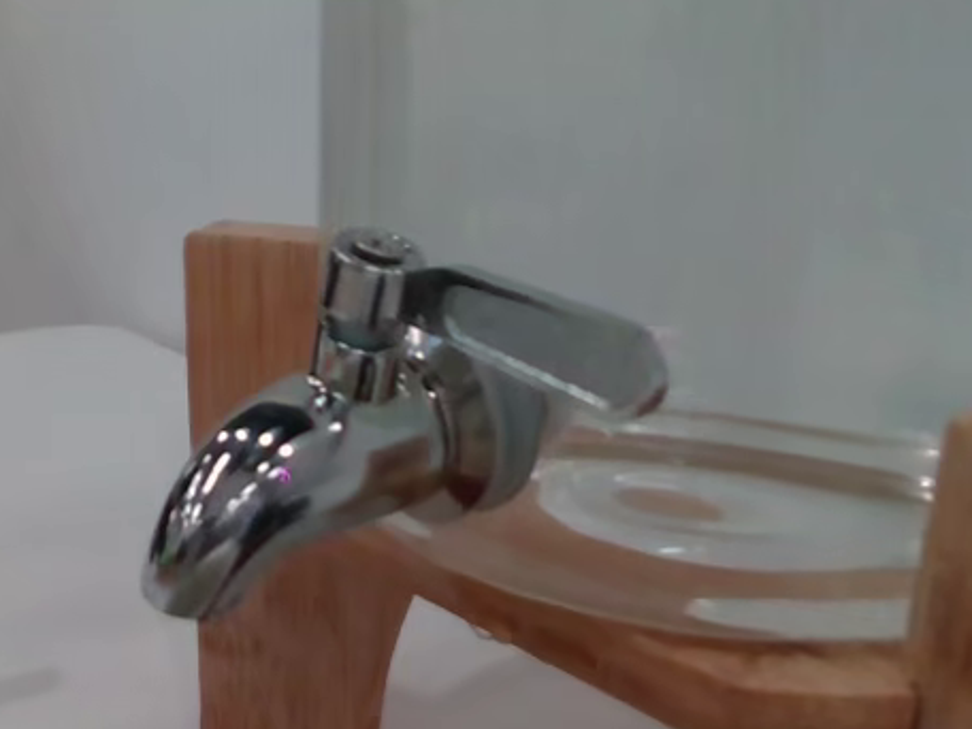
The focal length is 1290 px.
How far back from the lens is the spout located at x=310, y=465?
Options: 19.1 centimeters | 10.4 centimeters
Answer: 19.1 centimeters
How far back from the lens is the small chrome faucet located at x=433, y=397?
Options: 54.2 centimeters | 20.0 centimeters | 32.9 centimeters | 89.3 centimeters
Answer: 20.0 centimeters
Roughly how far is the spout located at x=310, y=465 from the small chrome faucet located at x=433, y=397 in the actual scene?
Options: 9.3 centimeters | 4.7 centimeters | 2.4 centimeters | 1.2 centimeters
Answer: 2.4 centimeters
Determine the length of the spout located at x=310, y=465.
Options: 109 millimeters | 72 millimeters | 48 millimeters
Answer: 48 millimeters
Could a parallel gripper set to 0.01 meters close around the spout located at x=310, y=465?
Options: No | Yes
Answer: No
